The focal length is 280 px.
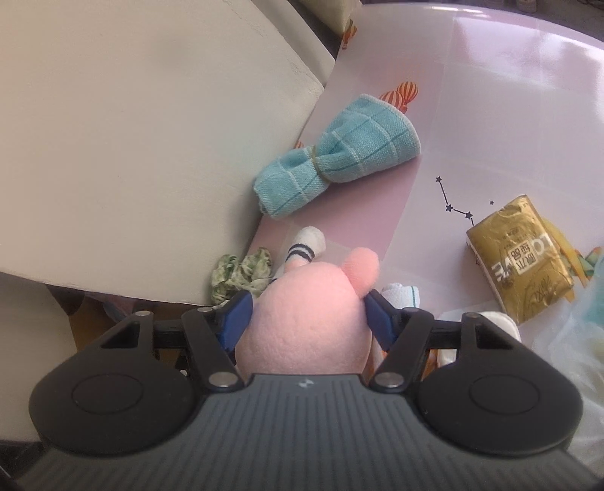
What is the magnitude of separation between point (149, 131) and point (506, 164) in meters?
0.32

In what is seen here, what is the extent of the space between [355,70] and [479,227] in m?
0.26

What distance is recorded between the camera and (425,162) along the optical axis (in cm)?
24.5

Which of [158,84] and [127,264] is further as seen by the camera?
[127,264]

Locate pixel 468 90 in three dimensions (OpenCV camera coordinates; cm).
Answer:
(16.7, -15.4, 23.0)

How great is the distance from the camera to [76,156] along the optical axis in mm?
172

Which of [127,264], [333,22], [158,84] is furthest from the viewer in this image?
[333,22]

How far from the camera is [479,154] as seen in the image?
0.708ft

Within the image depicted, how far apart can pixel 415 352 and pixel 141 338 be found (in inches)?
3.11

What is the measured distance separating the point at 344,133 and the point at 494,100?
0.16 meters

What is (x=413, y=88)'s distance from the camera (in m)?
0.27

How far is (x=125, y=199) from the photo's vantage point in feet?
0.74

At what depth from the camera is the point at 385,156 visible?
0.808ft

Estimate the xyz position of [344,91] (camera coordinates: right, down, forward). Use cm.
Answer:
(4.6, -18.5, 32.1)

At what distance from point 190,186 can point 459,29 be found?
1.235ft

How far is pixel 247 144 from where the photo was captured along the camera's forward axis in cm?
30.7

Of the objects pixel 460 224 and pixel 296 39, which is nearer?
pixel 460 224

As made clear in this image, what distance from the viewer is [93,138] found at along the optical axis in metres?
0.18

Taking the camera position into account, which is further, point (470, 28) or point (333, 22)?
point (333, 22)

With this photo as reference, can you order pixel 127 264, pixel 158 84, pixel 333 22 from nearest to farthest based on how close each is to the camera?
pixel 158 84, pixel 127 264, pixel 333 22

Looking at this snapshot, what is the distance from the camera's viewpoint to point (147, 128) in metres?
0.21

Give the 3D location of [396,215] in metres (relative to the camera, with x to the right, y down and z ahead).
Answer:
(0.081, -0.021, 0.250)

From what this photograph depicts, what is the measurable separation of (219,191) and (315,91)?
0.19 m
